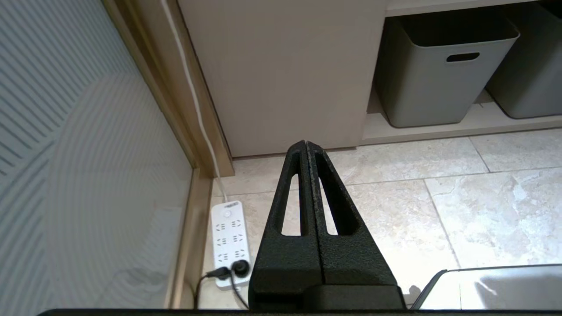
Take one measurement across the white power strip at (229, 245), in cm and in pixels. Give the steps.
True span: about 23.0 cm
Opposite edges: (223, 203), (236, 285)
Span in the image = sqrt((236 - 223)^2 + (285 - 203)^2) = 83 px
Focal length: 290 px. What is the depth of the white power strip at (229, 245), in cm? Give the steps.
Distance from the camera = focal length * true span / span in the image = 290 * 23.0 / 83 = 80.4 cm
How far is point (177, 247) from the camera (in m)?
0.653
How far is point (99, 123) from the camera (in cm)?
41.9
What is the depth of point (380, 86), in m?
0.998
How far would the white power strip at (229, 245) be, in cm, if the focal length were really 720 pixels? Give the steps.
Distance from the camera = focal length * true span / span in the image = 720 * 23.0 / 83 = 199.5 cm
